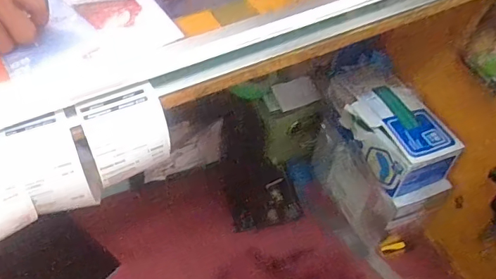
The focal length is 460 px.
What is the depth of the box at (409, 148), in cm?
71.7
